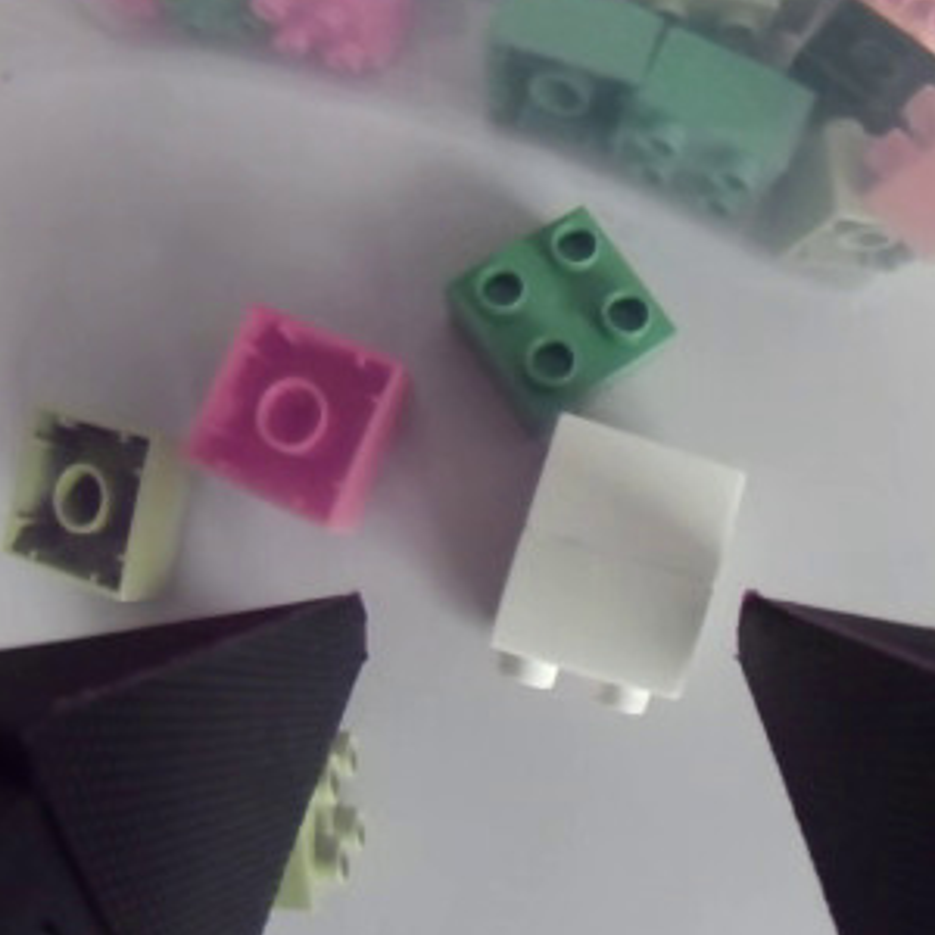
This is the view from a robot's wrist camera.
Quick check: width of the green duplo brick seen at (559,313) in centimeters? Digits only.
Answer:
3.2
